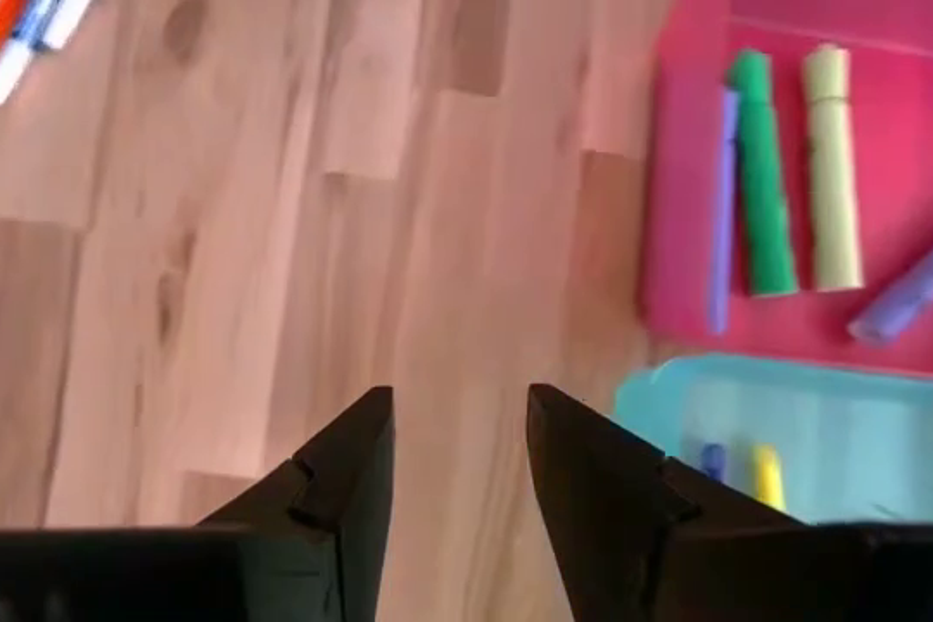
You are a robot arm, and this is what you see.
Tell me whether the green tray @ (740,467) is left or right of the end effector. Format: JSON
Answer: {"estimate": "right"}
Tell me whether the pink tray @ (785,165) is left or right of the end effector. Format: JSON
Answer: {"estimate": "right"}
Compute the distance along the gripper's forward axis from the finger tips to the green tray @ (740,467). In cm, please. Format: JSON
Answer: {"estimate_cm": 13.1}
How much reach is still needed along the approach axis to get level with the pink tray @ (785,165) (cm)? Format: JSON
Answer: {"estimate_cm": 19.4}
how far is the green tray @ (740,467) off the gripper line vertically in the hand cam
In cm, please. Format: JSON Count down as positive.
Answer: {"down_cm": 11.1}
